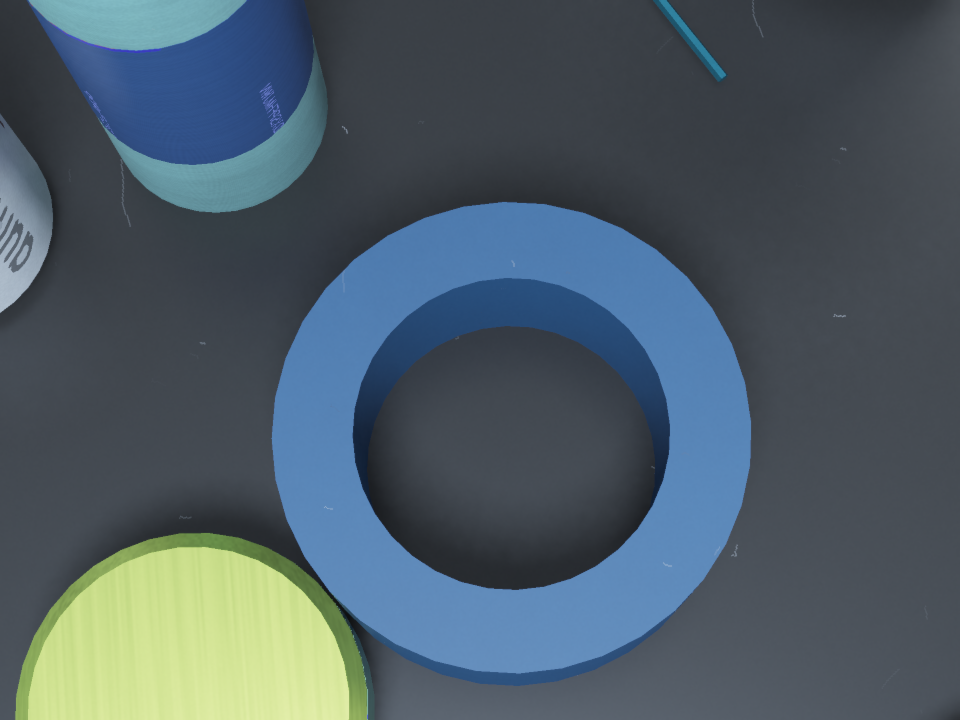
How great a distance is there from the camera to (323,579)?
1.477 feet

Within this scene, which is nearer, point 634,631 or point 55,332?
point 634,631

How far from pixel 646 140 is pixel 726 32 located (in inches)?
1.53

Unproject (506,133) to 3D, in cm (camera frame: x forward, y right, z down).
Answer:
(52.5, 0.7, -6.2)

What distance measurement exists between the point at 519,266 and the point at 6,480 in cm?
15.0

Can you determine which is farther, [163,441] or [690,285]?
[163,441]

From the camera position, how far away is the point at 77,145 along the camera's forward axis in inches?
20.73

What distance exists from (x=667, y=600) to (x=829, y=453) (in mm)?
80

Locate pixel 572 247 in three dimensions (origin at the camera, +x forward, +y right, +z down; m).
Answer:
(0.468, 0.023, -0.027)

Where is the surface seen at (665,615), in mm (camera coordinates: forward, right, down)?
(447, 43, 60)

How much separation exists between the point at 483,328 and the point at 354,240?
0.141 ft

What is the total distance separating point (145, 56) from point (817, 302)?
19.8 centimetres

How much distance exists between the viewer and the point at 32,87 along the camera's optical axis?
1.741 feet

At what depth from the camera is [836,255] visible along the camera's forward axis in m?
0.52

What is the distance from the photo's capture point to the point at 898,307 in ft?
1.68

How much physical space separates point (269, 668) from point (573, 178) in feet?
0.52

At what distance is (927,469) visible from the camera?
0.50m

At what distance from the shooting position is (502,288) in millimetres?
475

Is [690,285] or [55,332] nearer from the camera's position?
[690,285]

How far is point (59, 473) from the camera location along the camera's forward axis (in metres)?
0.51

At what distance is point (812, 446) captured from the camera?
504mm
